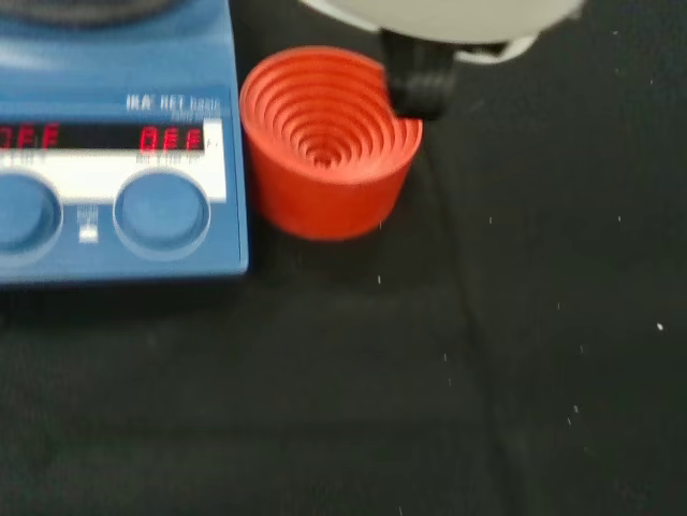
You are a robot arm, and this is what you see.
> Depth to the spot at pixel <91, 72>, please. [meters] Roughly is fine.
approximately 0.31 m
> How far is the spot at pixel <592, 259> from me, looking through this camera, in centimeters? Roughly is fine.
approximately 38 cm
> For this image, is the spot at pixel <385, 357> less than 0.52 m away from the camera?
yes
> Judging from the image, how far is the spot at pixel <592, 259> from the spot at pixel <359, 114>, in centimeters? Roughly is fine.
approximately 16 cm
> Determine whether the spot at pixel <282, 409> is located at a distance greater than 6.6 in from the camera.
yes
